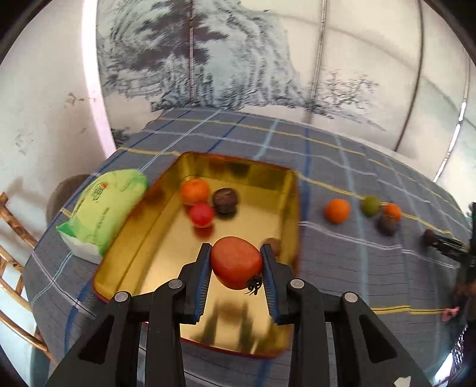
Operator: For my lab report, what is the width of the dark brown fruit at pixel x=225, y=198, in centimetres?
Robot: 3.4 centimetres
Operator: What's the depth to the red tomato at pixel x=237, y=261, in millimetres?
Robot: 98 millimetres
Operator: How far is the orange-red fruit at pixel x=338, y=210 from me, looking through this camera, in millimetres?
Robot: 232 millimetres
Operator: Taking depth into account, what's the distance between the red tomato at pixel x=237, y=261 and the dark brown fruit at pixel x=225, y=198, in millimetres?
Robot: 151 millimetres
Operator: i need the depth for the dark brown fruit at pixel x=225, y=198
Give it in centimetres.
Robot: 24.3 centimetres
